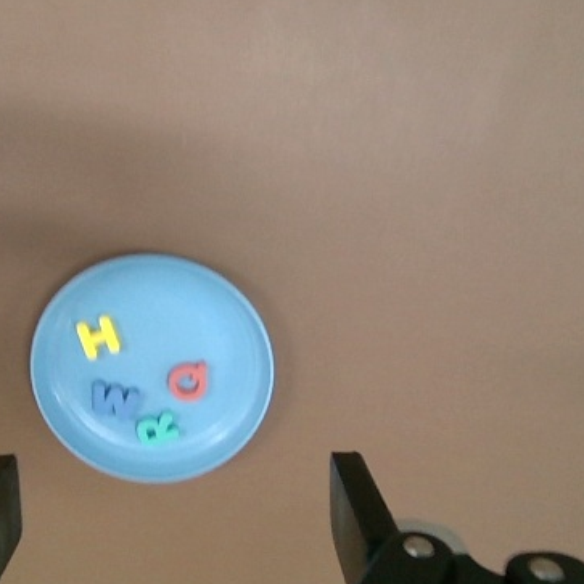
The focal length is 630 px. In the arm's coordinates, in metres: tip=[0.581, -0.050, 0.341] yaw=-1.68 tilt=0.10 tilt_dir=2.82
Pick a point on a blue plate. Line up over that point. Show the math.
Blue plate: at (153, 353)
Where the gripper would land: (207, 225)
Error right in the image ≈ -0.047 m
Error up in the image ≈ -0.108 m
Image right, in the arm's axes = (cos(yaw), sin(yaw)) = (cos(-1.68), sin(-1.68)) = (-0.109, -0.994)
Image up, in the arm's axes = (-sin(yaw), cos(yaw)) = (0.994, -0.109)
Move = error right × image right + error up × image up = -0.047 × (-0.109, -0.994) + (-0.108) × (0.994, -0.109) = (-0.102, 0.058) m
Goal = tip + move = (0.581, -0.050) + (-0.102, 0.058) = (0.479, 0.008) m
Distance to move = √((-0.102)² + 0.058²) = 0.117 m
Lined up before moving (within 0.02 m)? 0.117 ≥ 0.02, so no
